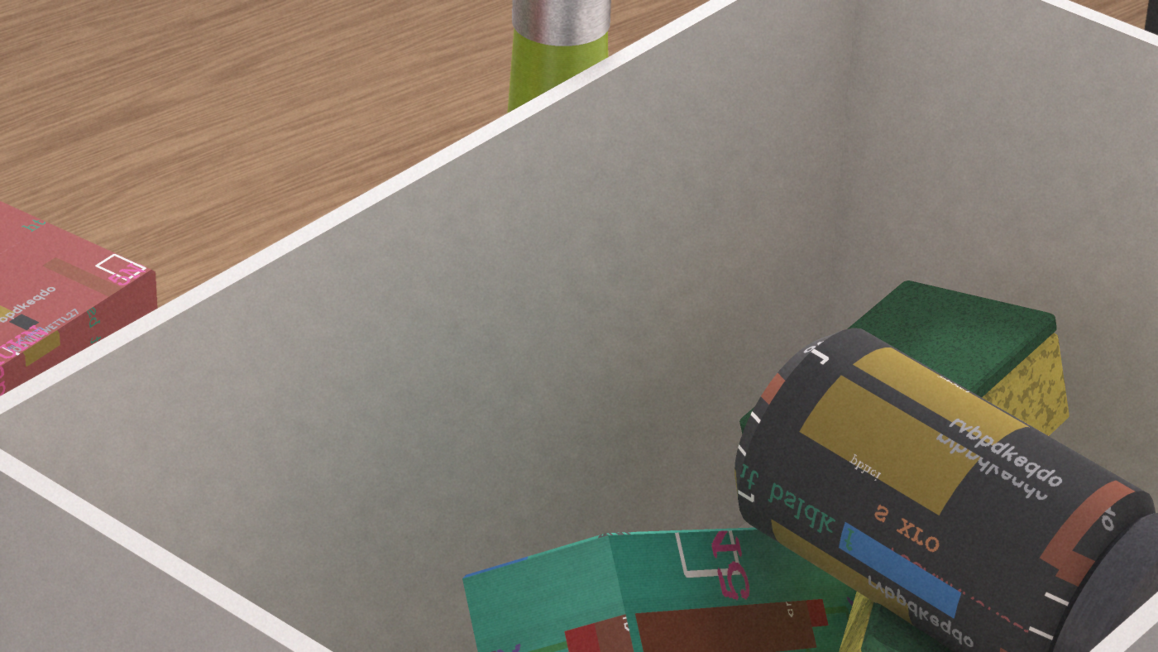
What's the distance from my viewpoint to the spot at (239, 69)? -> The spot at (239, 69) sits about 3.24 m away.
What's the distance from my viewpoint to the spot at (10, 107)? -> The spot at (10, 107) sits about 3.17 m away.
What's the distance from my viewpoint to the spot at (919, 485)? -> The spot at (919, 485) sits about 0.80 m away.
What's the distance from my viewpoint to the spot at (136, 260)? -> The spot at (136, 260) sits about 2.94 m away.
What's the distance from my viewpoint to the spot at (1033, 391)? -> The spot at (1033, 391) sits about 0.96 m away.
